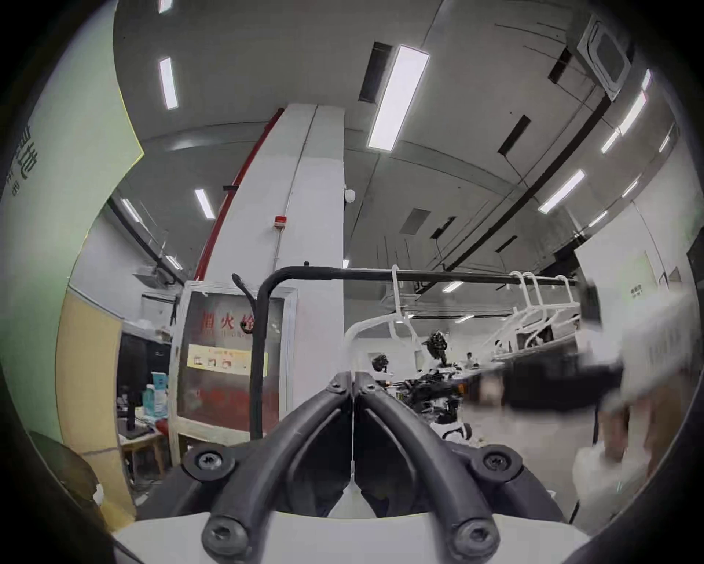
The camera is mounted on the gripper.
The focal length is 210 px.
Q: Estimate the distance from the camera to the spot at pixel (277, 258). Report lengths in feet. Number only.
A: 5
Q: Estimate the distance from the camera to the spot at pixel (494, 240). Report lengths in feet. Number only.
A: 16
Q: Estimate the distance from the camera to the spot at pixel (464, 246). Report lengths in feet. Number only.
A: 16
Q: Estimate the distance from the camera to the spot at pixel (366, 289). Report lengths in feet. Number only.
A: 20
Q: Estimate the distance from the camera to the spot at pixel (359, 306). Report lengths in feet. Number only.
A: 21
Q: Estimate the distance from the camera to the spot at pixel (252, 175). Report lengths in feet. Number only.
A: 6
Q: Measure how far the spot at pixel (366, 289) and the spot at pixel (252, 175) are from each other. Report lengths in feet. Number only.
A: 16
